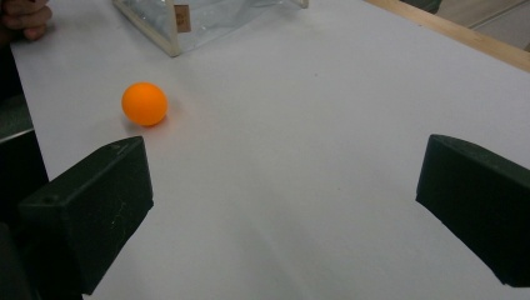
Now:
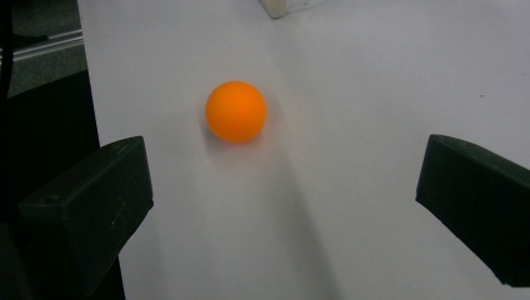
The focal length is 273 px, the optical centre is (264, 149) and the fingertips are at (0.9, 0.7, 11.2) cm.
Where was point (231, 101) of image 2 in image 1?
[139, 93]
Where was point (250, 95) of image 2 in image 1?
[153, 90]
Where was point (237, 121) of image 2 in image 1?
[145, 105]
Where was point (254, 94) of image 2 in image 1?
[156, 89]
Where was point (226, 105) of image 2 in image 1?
[136, 96]
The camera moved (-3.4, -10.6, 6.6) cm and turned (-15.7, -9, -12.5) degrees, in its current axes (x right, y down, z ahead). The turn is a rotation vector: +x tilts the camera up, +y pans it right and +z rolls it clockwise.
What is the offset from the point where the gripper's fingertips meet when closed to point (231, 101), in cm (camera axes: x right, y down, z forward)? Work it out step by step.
Match in image 1: (139, 93)
Lens distortion: small
Corrected for the turn = (139, 93) rotated by (15.7, 9, 12.5) degrees = (201, -9)
Shift in y = -9 − 101 = -110 px
Pixels from centre = -9 − 149 = -158 px
Depth = (focal length × move down − pixels from centre × move ahead) ÷ shift = (273 × (-10.6) − (-158) × 6.6) ÷ (-110) = (-2893.8 − (-1042.8)) ÷ (-110) = -1851 ÷ (-110) = 16.8 cm
Right of the camera = (x − centre x) × depth ÷ focal length = (231 − 264) × 16.8 ÷ 273 = -2.0 cm
Down from the camera = (y − centre y) × depth ÷ focal length = (101 − 149) × 16.8 ÷ 273 = -3.0 cm
Offset = (right, down, depth) − fingertips = (-2.0, -3.0, 16.8) − (0.9, 0.7, 11.2) = (-2.9, -3.7, 5.6) cm
Would the fingertips close on that exact spot? no
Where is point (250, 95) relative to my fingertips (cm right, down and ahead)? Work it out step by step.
Match in image 1: (153, 90)
Lens distortion: small
Corrected for the turn = (153, 90) rotated by (15.7, 9, 12.5) degrees = (215, -10)
Shift in y = -10 − 95 = -105 px
Pixels from centre = -10 − 149 = -159 px
Depth = (focal length × move down − pixels from centre × move ahead) ÷ shift = (273 × (-10.6) − (-159) × 6.6) ÷ (-105) = (-2893.8 − (-1049.4)) ÷ (-105) = -1844.4 ÷ (-105) = 17.6 cm
Right of the camera = (x − centre x) × depth ÷ focal length = (250 − 264) × 17.6 ÷ 273 = -0.9 cm
Down from the camera = (y − centre y) × depth ÷ focal length = (95 − 149) × 17.6 ÷ 273 = -3.5 cm
Offset = (right, down, depth) − fingertips = (-0.9, -3.5, 17.6) − (0.9, 0.7, 11.2) = (-1.8, -4.2, 6.4) cm
Would the fingertips close on that exact spot? no
